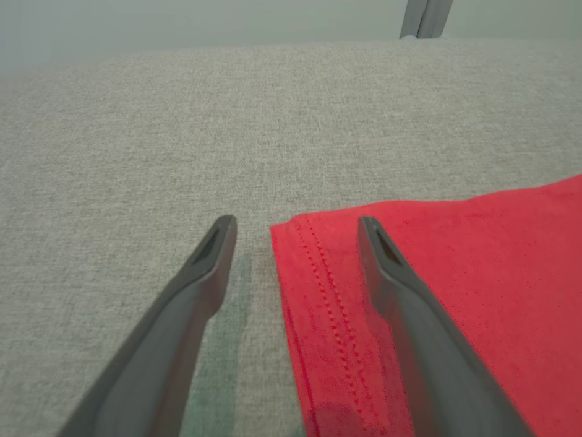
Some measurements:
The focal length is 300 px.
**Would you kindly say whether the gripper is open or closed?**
The gripper is open, with a clear gap between its two fingers.

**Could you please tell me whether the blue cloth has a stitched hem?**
The cloth is actually red rather than blue, and it does have a stitched hem.

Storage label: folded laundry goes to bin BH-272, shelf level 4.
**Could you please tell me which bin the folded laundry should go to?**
Bin BH-272

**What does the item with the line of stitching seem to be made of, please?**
It seems to be made of soft woven or knitted fabric.

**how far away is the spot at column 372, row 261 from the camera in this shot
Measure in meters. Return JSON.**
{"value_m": 0.088}

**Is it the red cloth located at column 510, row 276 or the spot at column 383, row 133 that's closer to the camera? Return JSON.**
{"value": "red cloth located at column 510, row 276"}

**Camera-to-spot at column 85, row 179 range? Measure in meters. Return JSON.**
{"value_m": 0.151}

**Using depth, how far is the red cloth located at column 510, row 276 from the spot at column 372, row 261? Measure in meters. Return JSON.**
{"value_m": 0.065}

